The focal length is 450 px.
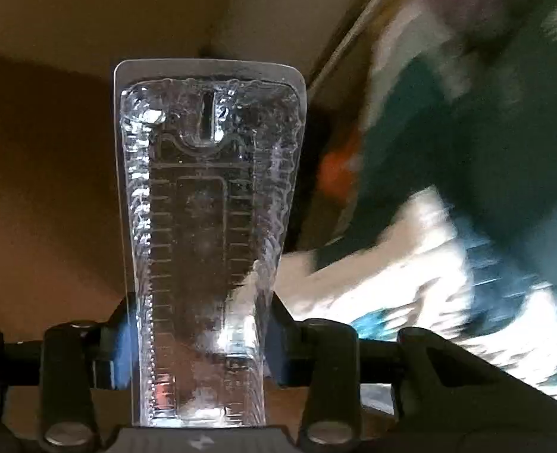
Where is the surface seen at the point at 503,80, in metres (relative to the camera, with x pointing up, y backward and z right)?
(0.123, -0.343, 0.206)

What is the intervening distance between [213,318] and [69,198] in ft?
1.970

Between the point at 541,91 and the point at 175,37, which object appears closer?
the point at 541,91

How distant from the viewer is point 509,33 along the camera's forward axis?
1.236 feet

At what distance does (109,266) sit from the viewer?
0.615 m

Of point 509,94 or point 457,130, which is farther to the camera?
point 457,130

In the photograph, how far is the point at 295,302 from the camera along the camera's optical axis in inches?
12.67

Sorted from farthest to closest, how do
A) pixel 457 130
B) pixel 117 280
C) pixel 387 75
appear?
pixel 117 280, pixel 387 75, pixel 457 130

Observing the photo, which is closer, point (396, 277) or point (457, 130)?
point (396, 277)

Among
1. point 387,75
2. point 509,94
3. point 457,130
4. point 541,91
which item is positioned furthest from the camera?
point 387,75

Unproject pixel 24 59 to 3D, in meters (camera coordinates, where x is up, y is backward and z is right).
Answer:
(0.324, -0.715, -0.487)

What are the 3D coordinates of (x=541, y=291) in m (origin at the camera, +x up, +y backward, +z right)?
(-0.062, -0.350, 0.242)

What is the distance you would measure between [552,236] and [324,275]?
19.7 cm

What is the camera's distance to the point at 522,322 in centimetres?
34.1

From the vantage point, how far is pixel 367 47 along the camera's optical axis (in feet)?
2.013

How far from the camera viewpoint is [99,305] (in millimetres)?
581

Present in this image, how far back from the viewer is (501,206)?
0.329m

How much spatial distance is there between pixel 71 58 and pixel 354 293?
698mm

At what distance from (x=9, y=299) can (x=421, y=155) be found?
1.790 feet

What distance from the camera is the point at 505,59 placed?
1.155ft

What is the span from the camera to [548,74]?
278 millimetres

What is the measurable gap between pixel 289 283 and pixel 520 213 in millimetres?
195

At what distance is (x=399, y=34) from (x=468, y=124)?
0.700 feet
